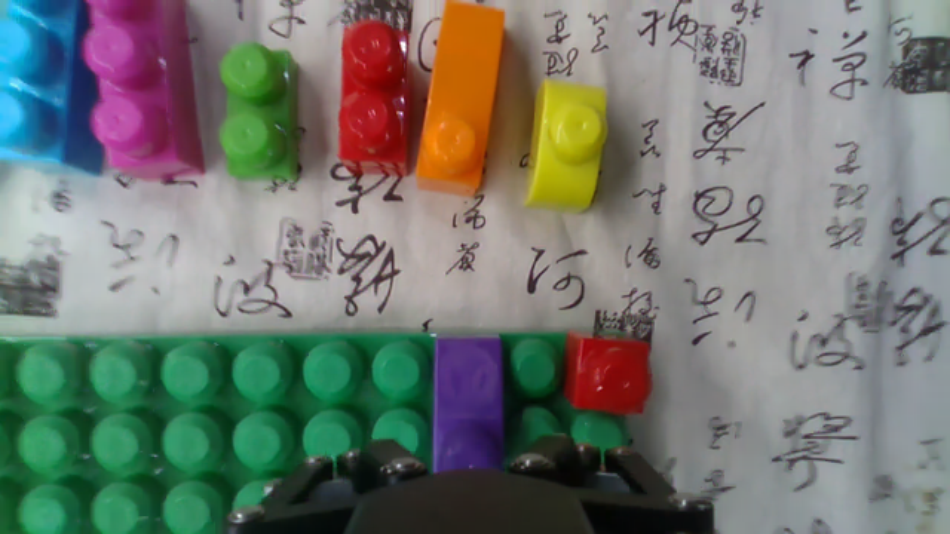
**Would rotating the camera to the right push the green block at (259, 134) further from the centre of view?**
yes

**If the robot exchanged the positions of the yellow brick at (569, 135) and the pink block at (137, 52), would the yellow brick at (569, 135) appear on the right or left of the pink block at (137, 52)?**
left

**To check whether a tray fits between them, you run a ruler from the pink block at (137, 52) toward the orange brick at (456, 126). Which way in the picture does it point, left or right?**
right

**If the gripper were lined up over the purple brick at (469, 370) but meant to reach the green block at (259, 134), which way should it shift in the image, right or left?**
left

